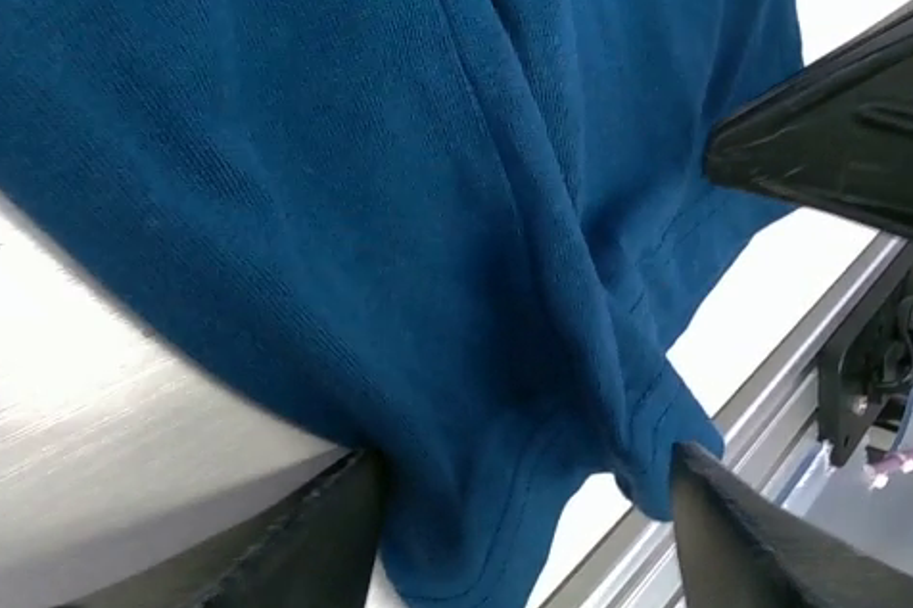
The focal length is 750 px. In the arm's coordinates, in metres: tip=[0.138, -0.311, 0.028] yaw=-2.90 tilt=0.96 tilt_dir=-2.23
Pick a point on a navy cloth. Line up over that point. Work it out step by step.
Navy cloth: pixel (365, 125)
Going straight down, the gripper lands at: (461, 429)
Offset right in the picture ≈ -0.021 m
Offset up in the picture ≈ 0.063 m
Picture right, in the arm's axes = (cos(yaw), sin(yaw)) = (cos(-2.90), sin(-2.90)) = (-0.971, -0.239)
Picture up, in the arm's axes = (-sin(yaw), cos(yaw)) = (0.239, -0.971)
Move = offset right × picture right + offset up × picture up = -0.021 × (-0.971, -0.239) + 0.063 × (0.239, -0.971) = (0.035, -0.056) m
Target = tip + move = (0.138, -0.311) + (0.035, -0.056) = (0.173, -0.367) m
Distance to move = √(0.035² + (-0.056)²) = 0.066 m
Lined up before moving (within 0.02 m)? 0.066 ≥ 0.02, so no
